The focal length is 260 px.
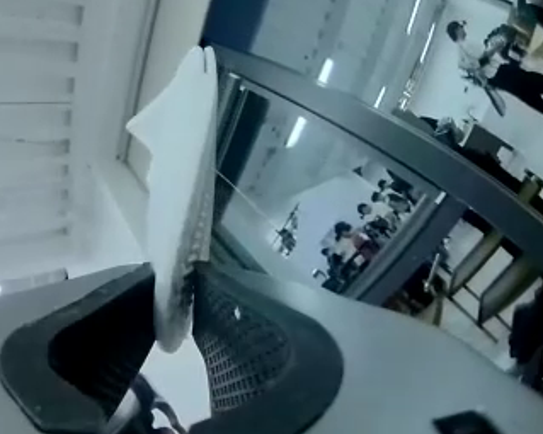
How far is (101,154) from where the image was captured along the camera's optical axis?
138.8cm

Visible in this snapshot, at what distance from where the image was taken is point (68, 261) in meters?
1.841

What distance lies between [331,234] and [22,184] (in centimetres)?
202.7

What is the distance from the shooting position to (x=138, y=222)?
124.1cm

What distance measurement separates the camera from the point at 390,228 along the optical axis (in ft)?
2.643

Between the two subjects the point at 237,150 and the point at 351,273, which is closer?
the point at 351,273

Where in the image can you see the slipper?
[179,165]

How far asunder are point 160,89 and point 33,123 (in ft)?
3.230

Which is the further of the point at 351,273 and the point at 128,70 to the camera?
the point at 128,70

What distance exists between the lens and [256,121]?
967 millimetres

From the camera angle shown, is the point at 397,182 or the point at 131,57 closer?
the point at 397,182

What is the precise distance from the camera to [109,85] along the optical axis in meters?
1.111

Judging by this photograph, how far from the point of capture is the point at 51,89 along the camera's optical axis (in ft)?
3.492

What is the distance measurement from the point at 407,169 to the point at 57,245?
2.527 meters

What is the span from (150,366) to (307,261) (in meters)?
1.120

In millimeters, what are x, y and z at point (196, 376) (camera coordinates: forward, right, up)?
(1064, -267, -702)

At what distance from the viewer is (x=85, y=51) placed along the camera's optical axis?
1.019m

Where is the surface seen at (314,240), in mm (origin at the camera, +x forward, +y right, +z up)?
(982, 149, -84)
